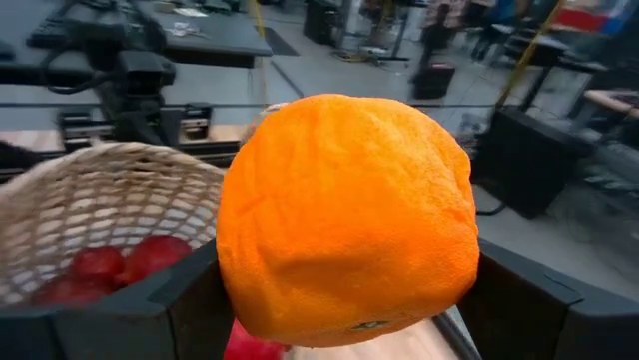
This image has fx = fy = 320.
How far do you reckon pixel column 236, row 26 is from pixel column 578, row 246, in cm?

I'd say 225.5 cm.

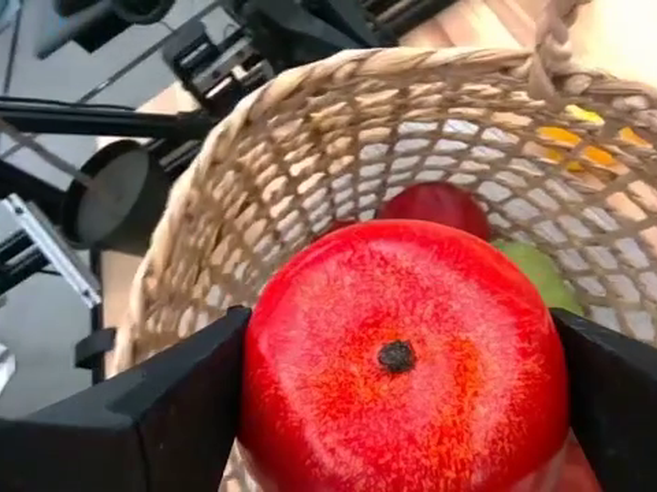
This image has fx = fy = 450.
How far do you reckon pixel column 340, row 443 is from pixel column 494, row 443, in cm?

I'd say 2.7 cm.

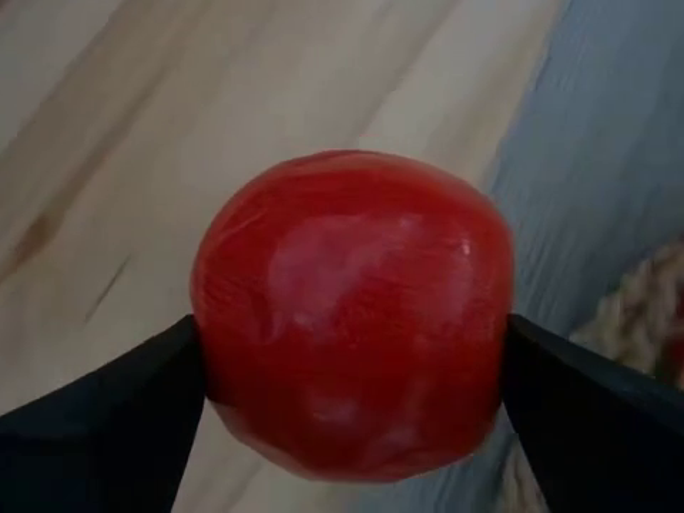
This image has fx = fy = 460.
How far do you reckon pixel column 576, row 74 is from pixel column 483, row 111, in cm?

I'd say 5.7 cm.

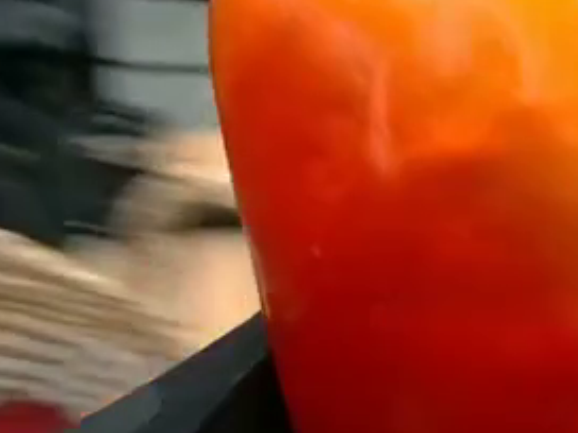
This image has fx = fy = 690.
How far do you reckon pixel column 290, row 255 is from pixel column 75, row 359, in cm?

I'd say 27.4 cm.

